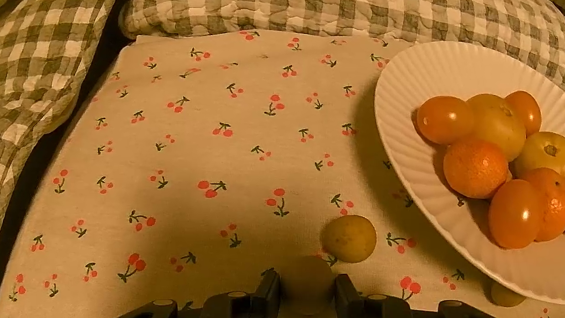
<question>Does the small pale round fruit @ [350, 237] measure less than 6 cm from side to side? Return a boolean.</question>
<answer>True</answer>
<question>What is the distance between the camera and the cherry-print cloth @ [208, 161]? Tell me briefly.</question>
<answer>The cherry-print cloth @ [208, 161] sits about 20.2 cm away.</answer>
